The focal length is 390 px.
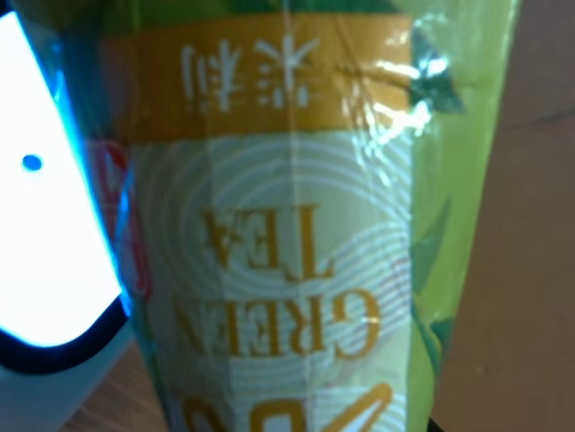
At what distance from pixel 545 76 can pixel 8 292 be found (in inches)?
7.14

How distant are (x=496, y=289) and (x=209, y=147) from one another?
0.224 metres

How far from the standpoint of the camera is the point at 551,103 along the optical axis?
14.6 cm

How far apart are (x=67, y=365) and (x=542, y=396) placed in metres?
0.304

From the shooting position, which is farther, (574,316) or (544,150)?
(574,316)

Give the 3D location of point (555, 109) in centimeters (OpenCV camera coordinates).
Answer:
(10.6, -4.2, 14.7)

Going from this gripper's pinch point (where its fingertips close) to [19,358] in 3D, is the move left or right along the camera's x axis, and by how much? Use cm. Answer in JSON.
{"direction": "left", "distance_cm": 6.5}

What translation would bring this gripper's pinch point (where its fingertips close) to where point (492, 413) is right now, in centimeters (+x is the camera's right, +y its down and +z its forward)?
(16.1, 12.5, 20.8)

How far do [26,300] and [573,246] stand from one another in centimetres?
22.0

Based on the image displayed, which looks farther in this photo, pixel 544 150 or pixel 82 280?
pixel 544 150

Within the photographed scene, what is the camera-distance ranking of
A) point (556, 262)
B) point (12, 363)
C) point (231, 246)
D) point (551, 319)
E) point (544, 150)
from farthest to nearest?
point (551, 319)
point (556, 262)
point (544, 150)
point (12, 363)
point (231, 246)

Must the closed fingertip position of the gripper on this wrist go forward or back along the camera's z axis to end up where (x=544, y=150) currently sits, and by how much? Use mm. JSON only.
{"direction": "forward", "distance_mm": 64}

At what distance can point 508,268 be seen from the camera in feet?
0.679

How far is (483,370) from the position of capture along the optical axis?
0.271 meters

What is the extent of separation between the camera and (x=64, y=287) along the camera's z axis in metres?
0.097

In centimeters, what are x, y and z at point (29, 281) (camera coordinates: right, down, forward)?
(-5.9, 1.5, 9.1)

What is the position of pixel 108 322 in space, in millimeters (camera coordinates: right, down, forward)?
(-46, 27, 102)

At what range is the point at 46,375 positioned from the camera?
93mm

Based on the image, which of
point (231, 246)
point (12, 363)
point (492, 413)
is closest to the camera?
point (231, 246)

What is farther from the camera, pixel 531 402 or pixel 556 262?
pixel 531 402

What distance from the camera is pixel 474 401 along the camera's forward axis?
30.0cm

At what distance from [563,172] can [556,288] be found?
0.076m

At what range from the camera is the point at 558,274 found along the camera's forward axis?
19.7 centimetres

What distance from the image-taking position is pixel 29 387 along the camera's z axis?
0.091 m

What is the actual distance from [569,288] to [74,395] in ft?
0.747

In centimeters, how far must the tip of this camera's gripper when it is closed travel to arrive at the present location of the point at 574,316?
19.6

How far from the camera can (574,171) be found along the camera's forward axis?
16.0 cm
